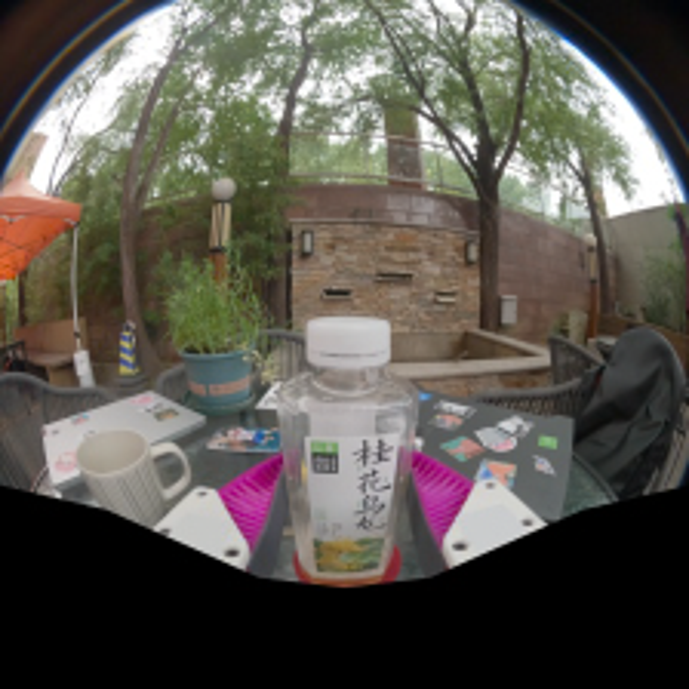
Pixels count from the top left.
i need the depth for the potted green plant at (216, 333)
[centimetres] 42 centimetres
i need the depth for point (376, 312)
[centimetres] 335 centimetres
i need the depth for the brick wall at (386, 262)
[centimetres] 325 centimetres
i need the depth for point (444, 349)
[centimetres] 352 centimetres
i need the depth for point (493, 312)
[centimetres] 341 centimetres
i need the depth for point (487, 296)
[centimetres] 337 centimetres
